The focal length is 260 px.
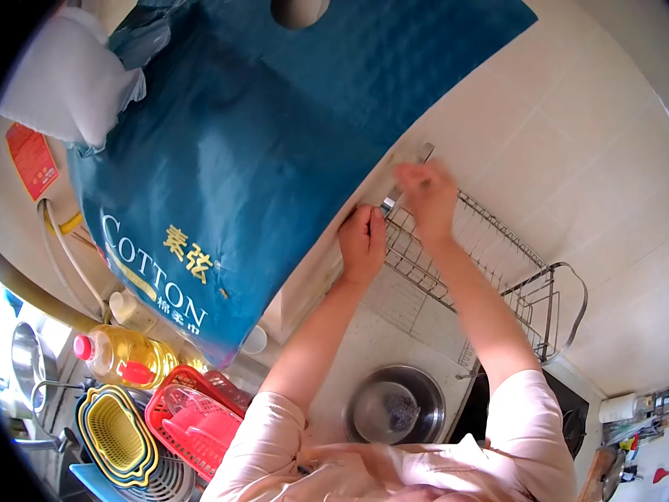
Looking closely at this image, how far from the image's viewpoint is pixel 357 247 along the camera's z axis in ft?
1.080

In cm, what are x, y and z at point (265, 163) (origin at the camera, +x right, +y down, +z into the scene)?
(-1.9, -2.3, 6.5)

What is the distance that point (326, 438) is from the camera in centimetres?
44.6

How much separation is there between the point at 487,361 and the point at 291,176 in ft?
1.075

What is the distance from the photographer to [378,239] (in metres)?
0.322

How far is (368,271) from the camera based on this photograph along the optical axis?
33.0cm

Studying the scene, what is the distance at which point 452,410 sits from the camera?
1.700ft

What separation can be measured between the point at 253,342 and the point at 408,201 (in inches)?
15.24

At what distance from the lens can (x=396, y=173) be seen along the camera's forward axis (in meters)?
0.326

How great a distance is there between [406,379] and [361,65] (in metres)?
0.587

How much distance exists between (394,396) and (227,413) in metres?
0.337

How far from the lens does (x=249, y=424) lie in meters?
0.245

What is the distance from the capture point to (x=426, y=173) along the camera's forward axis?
294mm

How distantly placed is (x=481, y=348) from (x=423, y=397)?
0.305 metres

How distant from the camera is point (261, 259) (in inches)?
2.83

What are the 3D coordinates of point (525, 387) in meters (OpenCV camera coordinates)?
(0.207, 0.153, 0.195)

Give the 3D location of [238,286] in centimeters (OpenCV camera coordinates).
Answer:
(-3.1, 1.1, 7.8)
